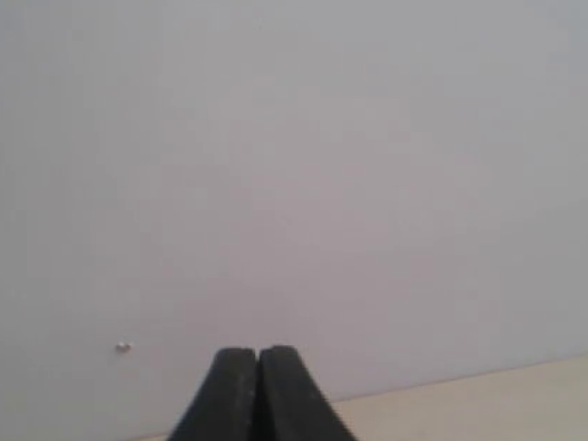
Depth to the spot at pixel column 323, row 38, please. Answer in a sentence. It's about 64.5 cm away.
Calculate the distance from the spot at pixel column 219, row 224 to the spot at pixel column 511, row 355. Tell me briefly. Roughly 33.5 cm in a straight line.
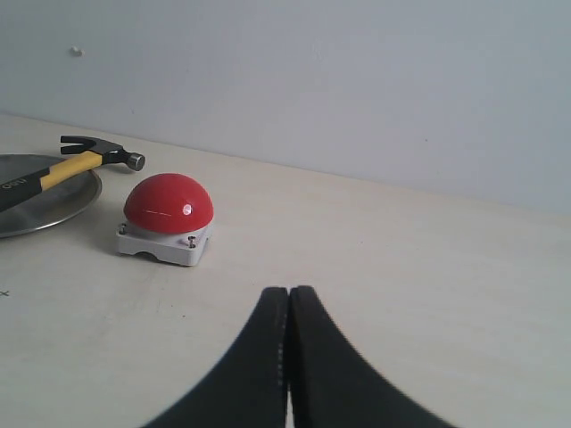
Depth to the spot at pixel column 452, row 251, please. Answer in a sentence. It's about 55.0 cm away.
Calculate the distance from the spot at pixel column 471, row 108 to the spot at pixel column 546, row 299. Tell me briefly. Roughly 27.5 cm in a straight line.
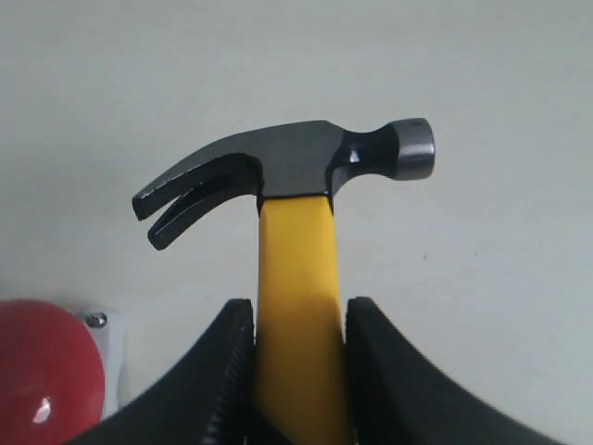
Depth to the spot at pixel column 588, row 284, please. Answer in a sentence. It's about 26.9 cm away.
Calculate the distance from the spot at pixel column 588, row 284 to the spot at pixel column 109, row 423. Tell me briefly. Roughly 28.4 cm in a straight line.
